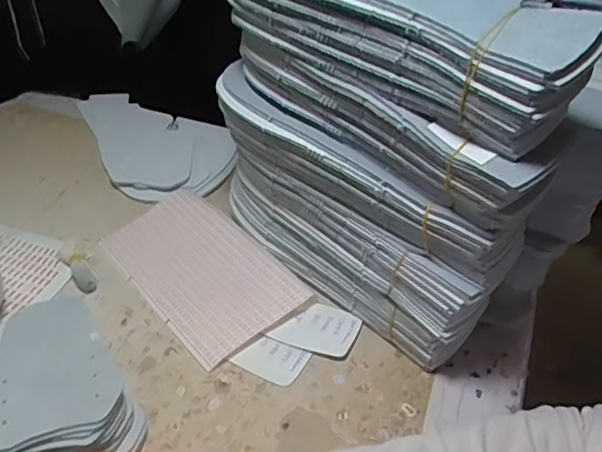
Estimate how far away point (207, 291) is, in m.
0.509
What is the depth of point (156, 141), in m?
0.689
